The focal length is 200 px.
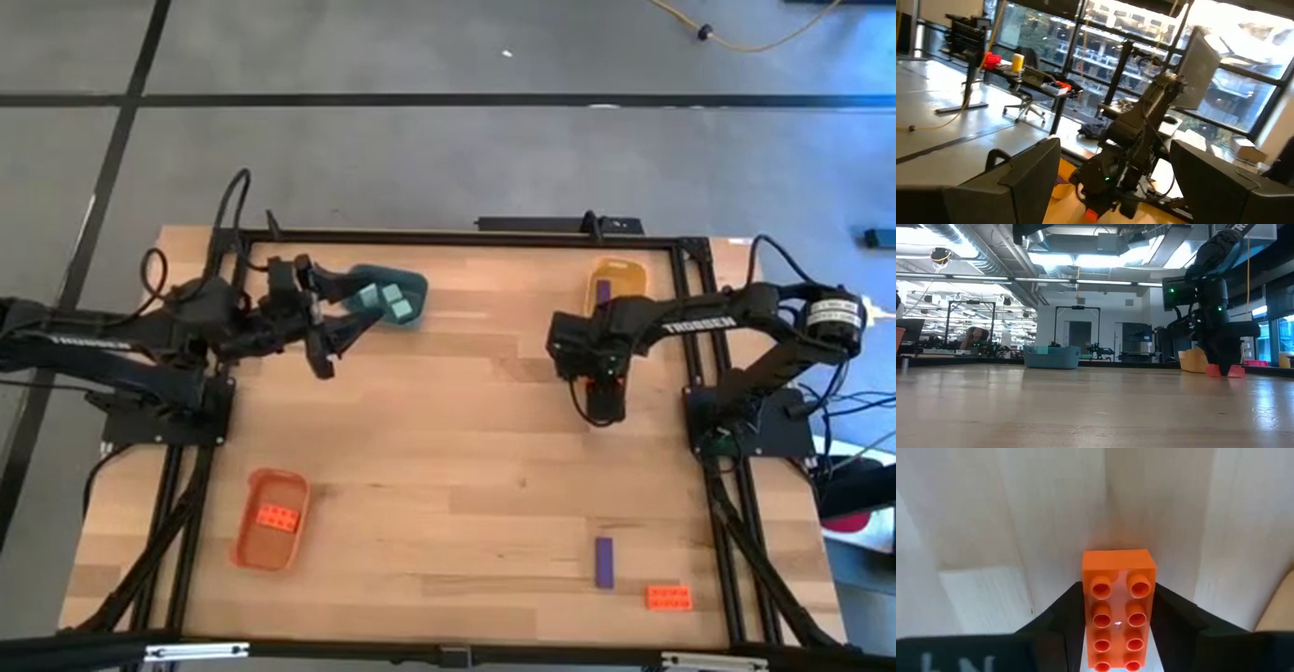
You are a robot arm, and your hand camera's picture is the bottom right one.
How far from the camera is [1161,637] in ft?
0.26

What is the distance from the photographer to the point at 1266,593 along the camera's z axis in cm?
11.6

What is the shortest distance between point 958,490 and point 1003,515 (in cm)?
2.2

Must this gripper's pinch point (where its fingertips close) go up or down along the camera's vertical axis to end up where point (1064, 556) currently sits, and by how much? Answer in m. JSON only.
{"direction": "up", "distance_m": 0.019}

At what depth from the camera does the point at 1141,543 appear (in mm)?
101

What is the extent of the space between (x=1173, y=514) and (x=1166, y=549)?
0.02 m

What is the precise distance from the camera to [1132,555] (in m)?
0.09

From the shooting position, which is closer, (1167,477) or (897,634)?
(1167,477)

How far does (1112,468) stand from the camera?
8.7 cm

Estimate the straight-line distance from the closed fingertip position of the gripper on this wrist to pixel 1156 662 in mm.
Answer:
68

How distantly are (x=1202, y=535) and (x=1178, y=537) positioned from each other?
0.48 inches

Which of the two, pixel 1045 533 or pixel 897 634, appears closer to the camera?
pixel 1045 533

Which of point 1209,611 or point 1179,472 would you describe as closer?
point 1179,472

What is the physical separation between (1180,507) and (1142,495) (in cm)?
2.0

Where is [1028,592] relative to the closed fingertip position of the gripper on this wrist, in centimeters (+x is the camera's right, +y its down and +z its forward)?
(-4.7, 0.1, 0.2)

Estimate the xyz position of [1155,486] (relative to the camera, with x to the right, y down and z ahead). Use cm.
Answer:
(2.8, -3.3, 9.0)

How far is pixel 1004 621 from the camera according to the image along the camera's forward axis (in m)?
0.12

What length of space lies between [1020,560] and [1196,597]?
0.10 metres

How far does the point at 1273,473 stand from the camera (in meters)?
0.09

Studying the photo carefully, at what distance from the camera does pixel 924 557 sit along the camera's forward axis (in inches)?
3.99

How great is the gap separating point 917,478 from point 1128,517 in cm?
9.6

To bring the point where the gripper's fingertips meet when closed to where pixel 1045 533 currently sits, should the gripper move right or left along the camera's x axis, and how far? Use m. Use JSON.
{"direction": "left", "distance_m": 0.034}

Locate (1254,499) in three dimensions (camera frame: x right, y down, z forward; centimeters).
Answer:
(7.6, -2.8, 9.4)

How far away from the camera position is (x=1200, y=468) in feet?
0.29

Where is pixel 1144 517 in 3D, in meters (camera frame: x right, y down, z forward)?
(0.024, -0.020, 0.096)
